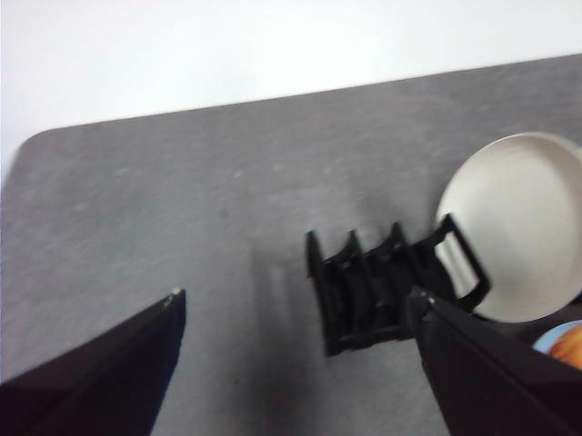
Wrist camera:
what is distance of the rack @ (x=373, y=290) to the camera
Use centimetres. Round it. Just the number.
49
Looking at the image, how far left or right of the fingertips is the rack @ (x=373, y=290) in centimetres? Round it. Just the number. Use signs: + is right.
9
